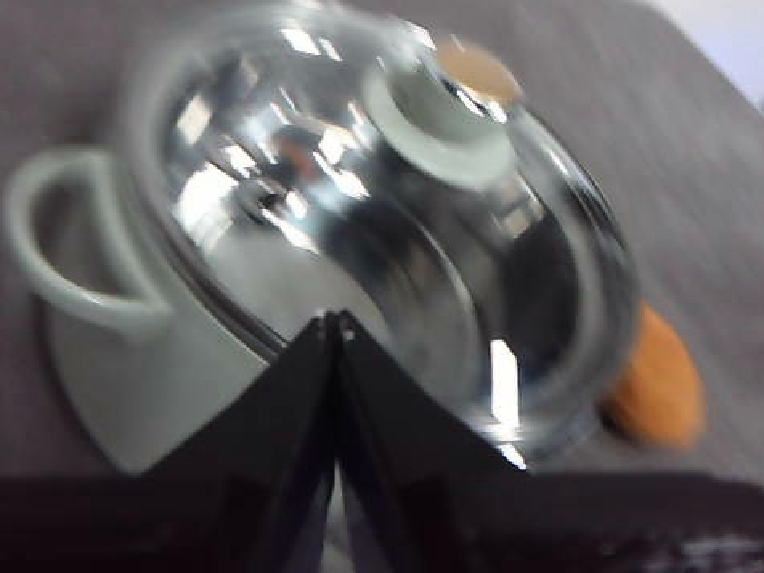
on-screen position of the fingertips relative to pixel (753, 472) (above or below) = Above.
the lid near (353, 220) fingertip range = 30 cm.
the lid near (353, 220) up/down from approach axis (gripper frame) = Down 10 cm.
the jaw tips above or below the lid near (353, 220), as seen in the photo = Below.
